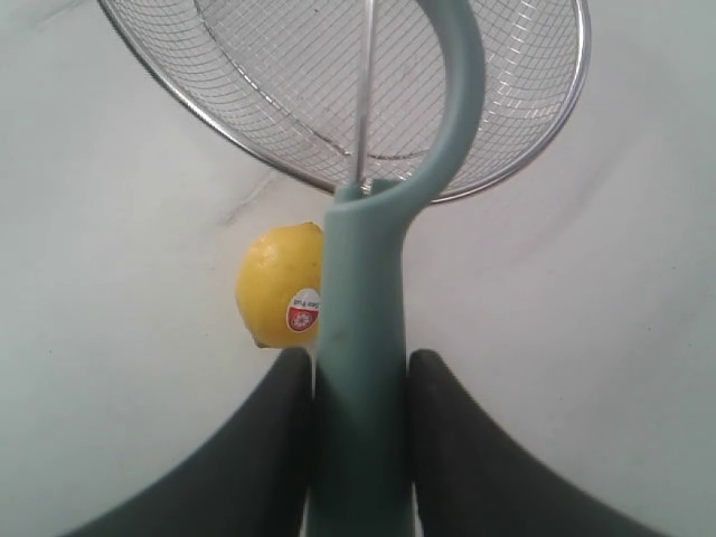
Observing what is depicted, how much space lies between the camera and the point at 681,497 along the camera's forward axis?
0.30m

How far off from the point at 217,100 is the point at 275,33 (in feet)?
0.20

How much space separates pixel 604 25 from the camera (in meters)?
0.36

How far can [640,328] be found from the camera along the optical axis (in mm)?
318

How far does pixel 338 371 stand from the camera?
10.8 centimetres

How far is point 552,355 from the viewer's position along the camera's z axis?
0.32 m

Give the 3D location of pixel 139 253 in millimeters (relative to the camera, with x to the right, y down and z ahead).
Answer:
(-129, 5, 329)

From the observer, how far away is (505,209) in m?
0.34

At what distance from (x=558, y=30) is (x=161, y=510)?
30.8 centimetres

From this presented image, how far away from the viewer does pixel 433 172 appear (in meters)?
0.12

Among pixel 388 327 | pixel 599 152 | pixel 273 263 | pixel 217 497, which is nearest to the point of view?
pixel 217 497

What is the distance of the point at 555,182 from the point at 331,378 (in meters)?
0.27

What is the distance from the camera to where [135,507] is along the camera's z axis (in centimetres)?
6.5

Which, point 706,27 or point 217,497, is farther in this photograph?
point 706,27

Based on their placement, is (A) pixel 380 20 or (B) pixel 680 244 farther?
(A) pixel 380 20

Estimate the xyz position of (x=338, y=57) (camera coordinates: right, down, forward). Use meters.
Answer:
(-0.012, -0.120, 0.354)

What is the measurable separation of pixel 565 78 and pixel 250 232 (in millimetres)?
194
